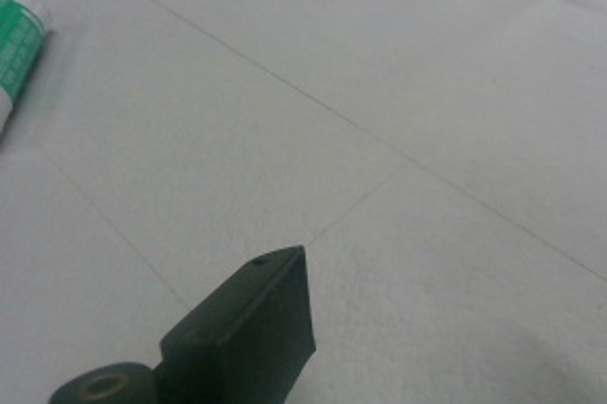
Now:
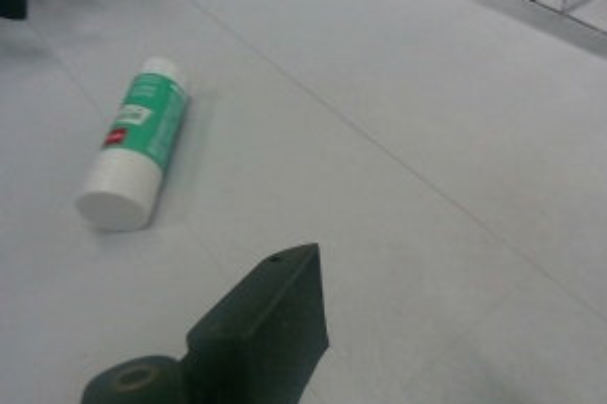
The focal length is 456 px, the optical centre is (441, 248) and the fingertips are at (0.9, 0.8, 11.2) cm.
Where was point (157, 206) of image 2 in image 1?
[5, 133]
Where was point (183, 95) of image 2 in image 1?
[39, 23]
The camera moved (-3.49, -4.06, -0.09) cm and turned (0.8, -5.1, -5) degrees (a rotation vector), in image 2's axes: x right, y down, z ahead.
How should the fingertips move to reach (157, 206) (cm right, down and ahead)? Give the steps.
In image 1: (5, 133)
Lens distortion: small
With the camera's turn undone = (5, 133) rotated by (-0.8, 5.1, 5) degrees = (88, 115)
Disparity in y = 115 - 206 = -91 px
Pixels from centre = 115 - 248 = -133 px
Depth = (focal length * move down - pixels from centre * move ahead) / disparity = (456 * (-4.06) - (-133) * (-0.09)) / (-91) = (-1851.36 - 11.97) / (-91) = -1863.33 / (-91) = 20.5 cm
Right of the camera = (x - centre x) * depth / focal length = (157 - 441) * 20.5 / 456 = -12.8 cm
Down from the camera = (y - centre y) * depth / focal length = (206 - 248) * 20.5 / 456 = -1.9 cm
Offset = (right, down, depth) - fingertips = (-12.8, -1.9, 20.5) - (0.9, 0.8, 11.2) = (-13.7, -2.7, 9.3) cm
Is that point where the fingertips would close? no
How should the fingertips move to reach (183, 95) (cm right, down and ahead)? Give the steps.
In image 1: (39, 23)
Lens distortion: small
With the camera's turn undone = (39, 23) rotated by (-0.8, 5.1, 5) degrees = (127, 16)
Disparity in y = 16 - 95 = -79 px
Pixels from centre = 16 - 248 = -232 px
Depth = (focal length * move down - pixels from centre * move ahead) / disparity = (456 * (-4.06) - (-232) * (-0.09)) / (-79) = (-1851.36 - 20.88) / (-79) = -1872.24 / (-79) = 23.7 cm
Right of the camera ~ -13.6 cm
Down from the camera ~ -8.0 cm
Offset = (right, down, depth) - fingertips = (-13.6, -8.0, 23.7) - (0.9, 0.8, 11.2) = (-14.5, -8.8, 12.5) cm
Is that point where the fingertips would close? no
